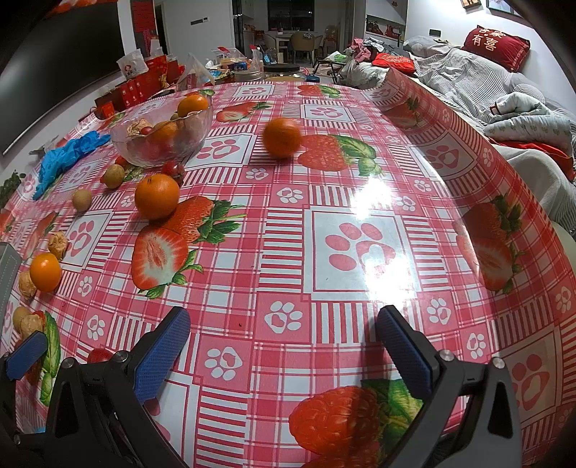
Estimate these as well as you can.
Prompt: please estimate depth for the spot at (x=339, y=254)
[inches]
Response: 5.4 in

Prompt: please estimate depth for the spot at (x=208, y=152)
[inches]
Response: 8.4 in

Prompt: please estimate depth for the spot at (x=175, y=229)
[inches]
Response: 6.0 in

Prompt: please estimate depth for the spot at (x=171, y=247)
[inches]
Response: 5.6 in

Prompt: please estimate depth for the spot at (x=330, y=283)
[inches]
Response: 5.0 in

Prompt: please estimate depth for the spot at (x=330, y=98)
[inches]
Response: 12.8 in

